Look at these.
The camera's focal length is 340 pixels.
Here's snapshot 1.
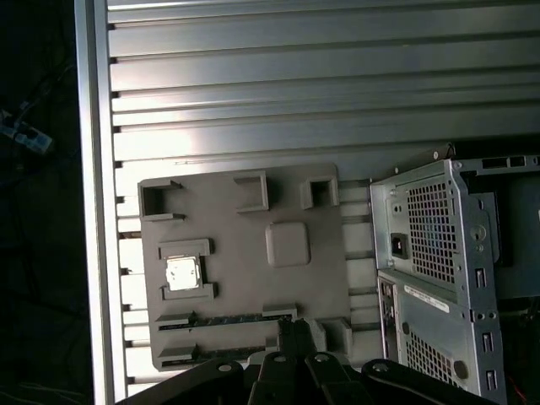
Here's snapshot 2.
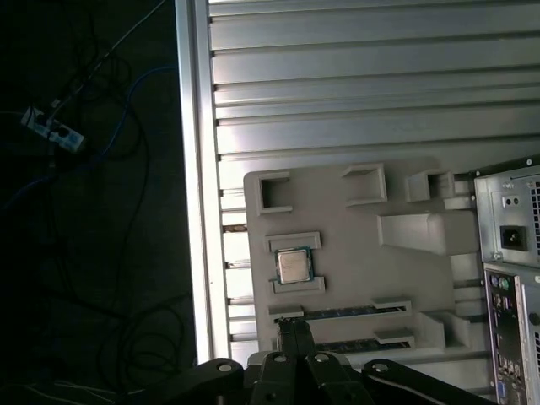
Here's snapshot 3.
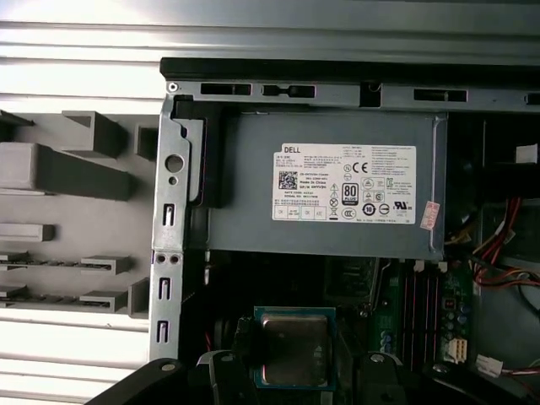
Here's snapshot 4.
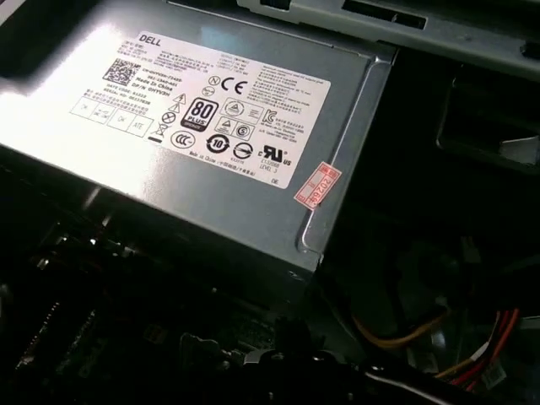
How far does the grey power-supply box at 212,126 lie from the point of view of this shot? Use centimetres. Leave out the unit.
10.7
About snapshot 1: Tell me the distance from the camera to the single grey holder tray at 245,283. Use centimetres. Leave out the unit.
36.2
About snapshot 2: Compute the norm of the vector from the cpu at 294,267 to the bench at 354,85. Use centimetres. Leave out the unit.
21.5
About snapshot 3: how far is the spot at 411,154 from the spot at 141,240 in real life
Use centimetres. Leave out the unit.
27.2
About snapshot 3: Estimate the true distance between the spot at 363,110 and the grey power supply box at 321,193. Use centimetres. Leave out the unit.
5.0
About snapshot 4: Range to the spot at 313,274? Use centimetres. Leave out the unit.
9.3
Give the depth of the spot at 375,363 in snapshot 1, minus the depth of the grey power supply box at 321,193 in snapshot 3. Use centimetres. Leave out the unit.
-7.5
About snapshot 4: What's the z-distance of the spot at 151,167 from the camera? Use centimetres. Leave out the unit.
10.3
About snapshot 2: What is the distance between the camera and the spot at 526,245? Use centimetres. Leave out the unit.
31.5
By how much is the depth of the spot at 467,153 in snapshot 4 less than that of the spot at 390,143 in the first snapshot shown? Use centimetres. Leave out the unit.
27.3
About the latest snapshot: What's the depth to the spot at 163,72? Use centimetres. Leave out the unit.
11.6
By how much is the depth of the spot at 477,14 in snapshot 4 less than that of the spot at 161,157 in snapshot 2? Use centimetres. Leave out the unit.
111.3
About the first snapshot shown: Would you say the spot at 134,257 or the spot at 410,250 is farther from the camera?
spot at 134,257
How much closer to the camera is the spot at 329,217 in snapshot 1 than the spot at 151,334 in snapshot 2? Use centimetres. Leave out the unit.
83.1
